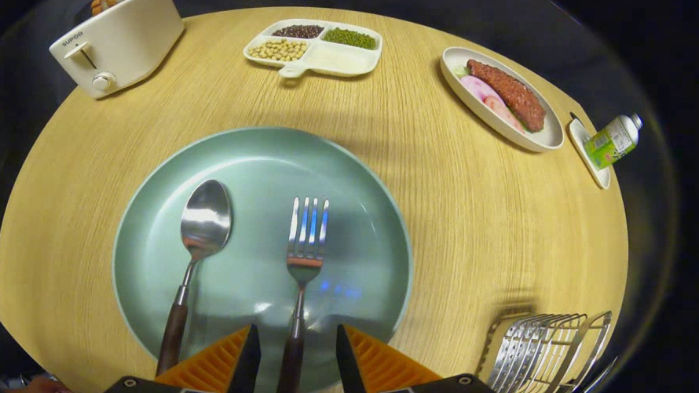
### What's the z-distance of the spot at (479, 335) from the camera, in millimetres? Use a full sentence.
The estimated depth of the spot at (479, 335) from the camera is 165 mm.

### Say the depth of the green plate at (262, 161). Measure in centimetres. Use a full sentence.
The range from the camera to the green plate at (262, 161) is 18.6 cm.

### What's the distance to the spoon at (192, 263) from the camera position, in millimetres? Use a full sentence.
The spoon at (192, 263) sits 142 mm from the camera.

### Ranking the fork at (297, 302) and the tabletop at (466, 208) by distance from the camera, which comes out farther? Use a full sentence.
Comparing the fork at (297, 302) with the tabletop at (466, 208), the object at greater depth is the tabletop.

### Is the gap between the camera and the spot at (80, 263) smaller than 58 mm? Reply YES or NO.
NO.

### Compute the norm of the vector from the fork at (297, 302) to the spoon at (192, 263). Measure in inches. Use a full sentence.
The estimated distance from the spoon at (192, 263) to the fork at (297, 302) is 3.0 in.

